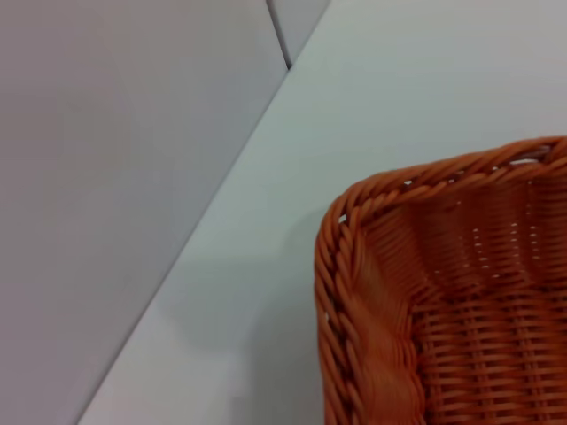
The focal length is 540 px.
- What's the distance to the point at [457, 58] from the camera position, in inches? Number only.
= 13.9
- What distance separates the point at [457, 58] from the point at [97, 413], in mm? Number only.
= 304
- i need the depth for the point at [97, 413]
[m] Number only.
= 0.295
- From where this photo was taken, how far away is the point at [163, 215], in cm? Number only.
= 30.0
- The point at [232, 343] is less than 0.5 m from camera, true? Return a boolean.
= True
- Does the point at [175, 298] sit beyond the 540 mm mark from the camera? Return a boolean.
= False
